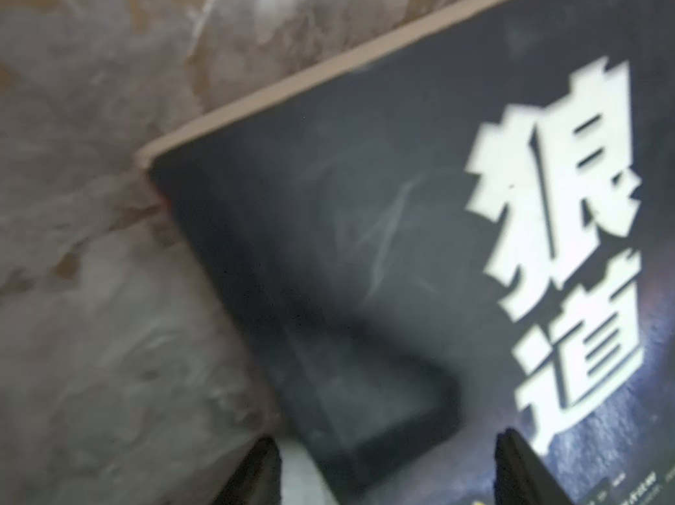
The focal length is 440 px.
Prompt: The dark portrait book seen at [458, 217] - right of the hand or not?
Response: Yes

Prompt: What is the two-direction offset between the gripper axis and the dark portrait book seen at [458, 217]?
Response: Right by 1.3 centimetres, up by 4.7 centimetres

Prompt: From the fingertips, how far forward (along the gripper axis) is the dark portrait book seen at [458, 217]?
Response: 1.2 centimetres

